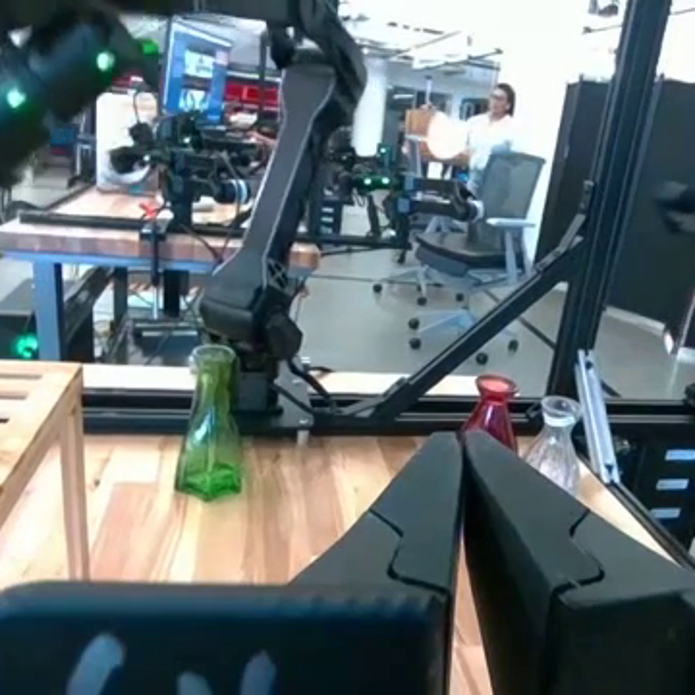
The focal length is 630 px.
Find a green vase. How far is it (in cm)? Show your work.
Position in the image: (205, 475)
Endpoints: (209, 346), (209, 499)
Span in pixels = 499 - 346 = 153 px
True span: about 14.3 cm
Distance = focal length * true span / span in pixels = 630 * 14.3 / 153 = 58.9 cm
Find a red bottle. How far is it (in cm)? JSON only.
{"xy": [497, 389], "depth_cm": 62.7}
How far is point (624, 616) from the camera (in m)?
0.047
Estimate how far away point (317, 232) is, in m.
1.888
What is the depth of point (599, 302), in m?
0.700
